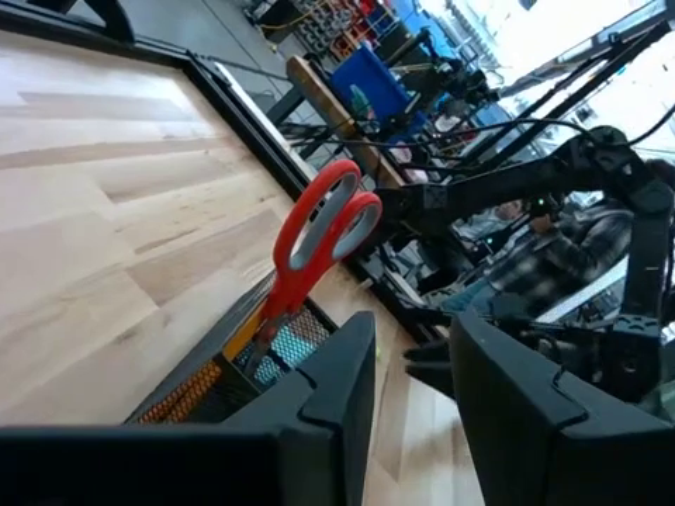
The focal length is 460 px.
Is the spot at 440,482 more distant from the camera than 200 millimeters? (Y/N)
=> Y.
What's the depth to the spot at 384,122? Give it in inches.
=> 74.2 inches.
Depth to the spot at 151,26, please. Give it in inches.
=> 127.2 inches.
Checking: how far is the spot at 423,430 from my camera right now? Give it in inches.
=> 21.4 inches.
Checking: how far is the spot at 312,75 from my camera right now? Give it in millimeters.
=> 1692 millimeters.
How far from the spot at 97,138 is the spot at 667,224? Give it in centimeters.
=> 60.0 centimeters.
